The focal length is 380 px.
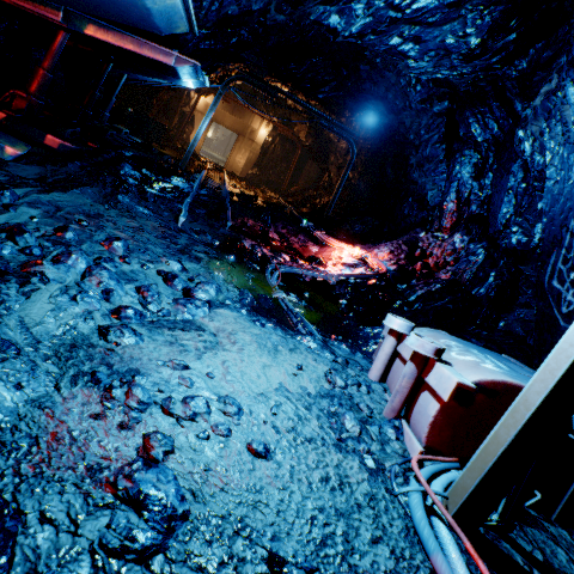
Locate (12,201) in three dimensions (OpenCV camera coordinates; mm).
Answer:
(-2417, -747, 3163)

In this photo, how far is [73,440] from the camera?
141 centimetres

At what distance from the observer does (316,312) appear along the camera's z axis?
532 cm

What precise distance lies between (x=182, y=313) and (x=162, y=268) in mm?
870

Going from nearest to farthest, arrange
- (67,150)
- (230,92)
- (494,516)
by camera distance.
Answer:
1. (494,516)
2. (67,150)
3. (230,92)

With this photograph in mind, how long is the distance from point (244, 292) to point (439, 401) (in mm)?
2317

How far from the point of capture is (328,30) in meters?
5.13

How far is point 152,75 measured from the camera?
8.91 metres

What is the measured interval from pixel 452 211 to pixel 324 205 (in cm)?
731

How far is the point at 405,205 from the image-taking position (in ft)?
35.3

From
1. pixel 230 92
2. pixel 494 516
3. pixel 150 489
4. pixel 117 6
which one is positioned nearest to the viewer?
pixel 150 489

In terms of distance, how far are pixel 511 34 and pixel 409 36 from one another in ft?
3.71

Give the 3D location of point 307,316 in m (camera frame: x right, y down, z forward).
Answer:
(0.25, 0.39, 4.98)

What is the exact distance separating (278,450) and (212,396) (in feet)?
1.53

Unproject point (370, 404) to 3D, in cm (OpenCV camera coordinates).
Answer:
(64, 94, 309)

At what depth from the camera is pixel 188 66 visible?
578cm

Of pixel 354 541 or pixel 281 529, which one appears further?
pixel 354 541

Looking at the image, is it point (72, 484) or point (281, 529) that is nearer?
point (72, 484)

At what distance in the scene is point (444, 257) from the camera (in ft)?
26.1

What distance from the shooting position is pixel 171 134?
21.2 meters

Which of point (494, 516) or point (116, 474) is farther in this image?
point (494, 516)

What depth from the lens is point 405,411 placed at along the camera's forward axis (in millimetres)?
3149

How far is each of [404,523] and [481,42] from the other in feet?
17.7
